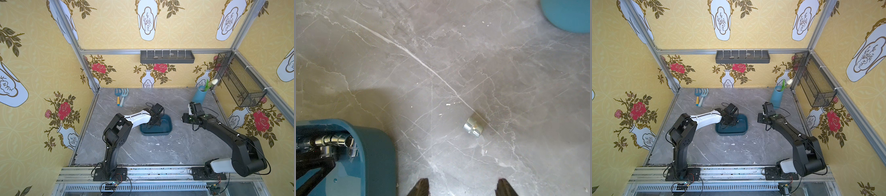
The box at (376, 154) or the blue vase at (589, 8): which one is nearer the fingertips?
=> box
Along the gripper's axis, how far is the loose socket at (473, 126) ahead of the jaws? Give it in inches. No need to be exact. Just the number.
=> 3
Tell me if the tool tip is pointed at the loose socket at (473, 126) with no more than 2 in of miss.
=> Yes.
